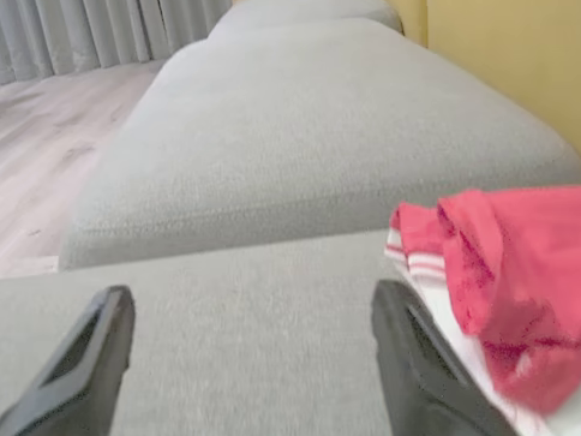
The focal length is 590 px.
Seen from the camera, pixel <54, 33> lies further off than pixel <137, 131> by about 280 cm.
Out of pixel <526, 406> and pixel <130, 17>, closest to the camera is pixel <526, 406>.
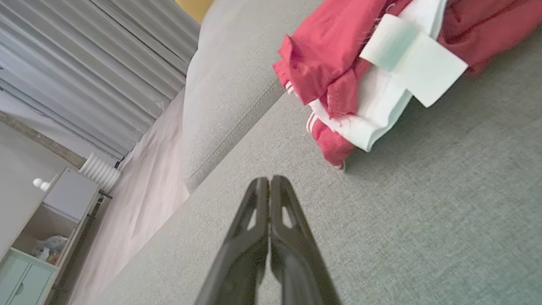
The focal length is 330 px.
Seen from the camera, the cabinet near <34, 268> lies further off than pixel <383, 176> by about 187 cm.
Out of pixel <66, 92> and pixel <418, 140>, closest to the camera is pixel <418, 140>.
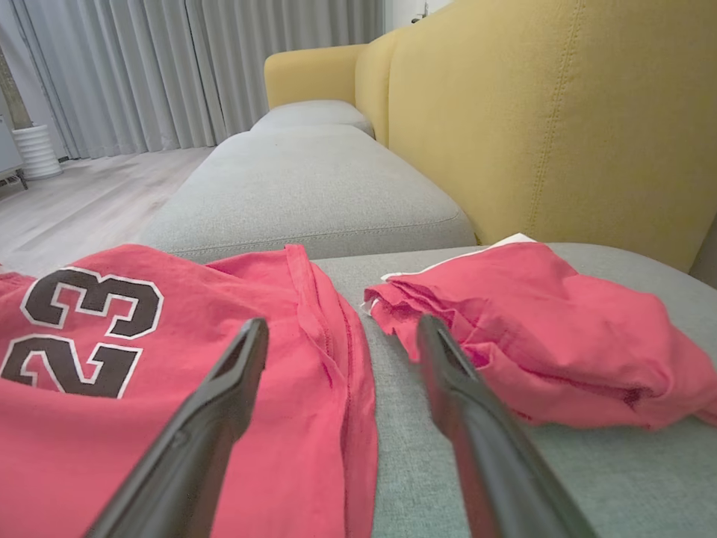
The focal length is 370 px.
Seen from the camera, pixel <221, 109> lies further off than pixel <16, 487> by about 319 cm.
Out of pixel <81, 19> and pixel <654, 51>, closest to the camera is pixel <654, 51>.
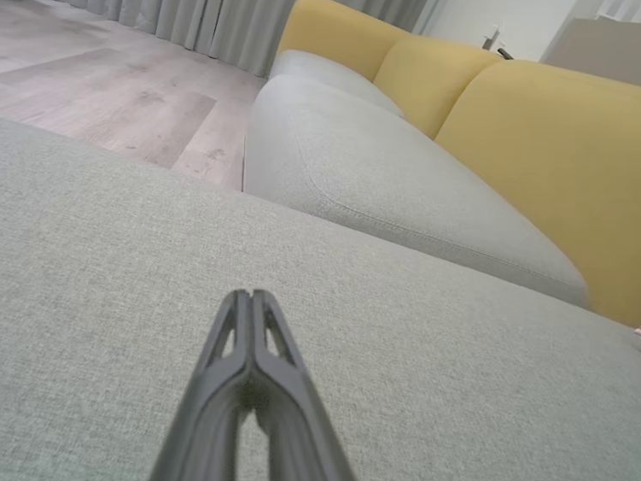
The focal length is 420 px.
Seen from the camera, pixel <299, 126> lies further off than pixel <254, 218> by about 55 cm.
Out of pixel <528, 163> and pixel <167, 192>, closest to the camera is pixel <167, 192>.
